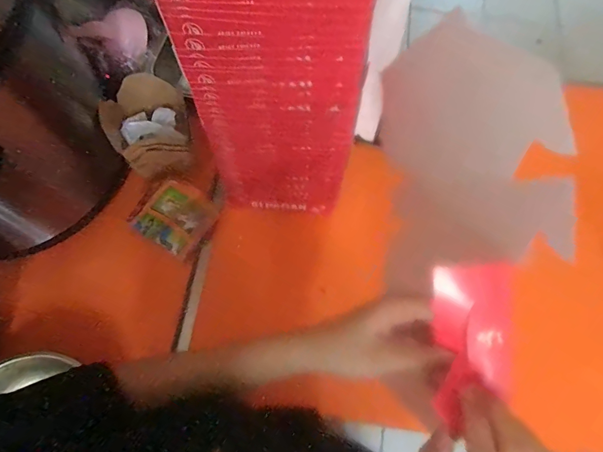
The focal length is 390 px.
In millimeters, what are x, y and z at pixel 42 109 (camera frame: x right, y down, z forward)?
(-327, -147, 489)

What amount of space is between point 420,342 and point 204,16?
1.036ft

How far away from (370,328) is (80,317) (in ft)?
1.714

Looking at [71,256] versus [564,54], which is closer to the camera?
[71,256]

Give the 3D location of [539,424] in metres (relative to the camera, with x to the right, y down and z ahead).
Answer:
(0.484, 0.403, 0.790)

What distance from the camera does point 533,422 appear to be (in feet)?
2.602

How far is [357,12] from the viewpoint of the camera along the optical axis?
318 mm

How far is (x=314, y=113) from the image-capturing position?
424mm

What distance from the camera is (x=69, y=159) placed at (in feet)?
1.882

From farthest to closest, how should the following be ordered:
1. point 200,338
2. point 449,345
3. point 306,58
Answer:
point 200,338, point 306,58, point 449,345

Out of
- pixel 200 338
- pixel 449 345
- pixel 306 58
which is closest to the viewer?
pixel 449 345

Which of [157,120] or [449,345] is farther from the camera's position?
[157,120]

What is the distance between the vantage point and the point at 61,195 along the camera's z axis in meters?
0.594

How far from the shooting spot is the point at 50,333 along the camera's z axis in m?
0.604

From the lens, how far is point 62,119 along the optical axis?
53.0 centimetres

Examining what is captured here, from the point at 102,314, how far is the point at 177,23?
48.1cm

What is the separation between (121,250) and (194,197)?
0.145 m

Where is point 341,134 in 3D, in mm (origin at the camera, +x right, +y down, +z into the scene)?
(48, -108, 456)

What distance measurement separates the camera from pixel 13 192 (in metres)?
0.528

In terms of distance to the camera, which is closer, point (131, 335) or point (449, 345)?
point (449, 345)

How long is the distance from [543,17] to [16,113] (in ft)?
8.453

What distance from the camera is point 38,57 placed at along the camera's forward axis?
1.562ft

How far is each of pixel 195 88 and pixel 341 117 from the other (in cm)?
15.8
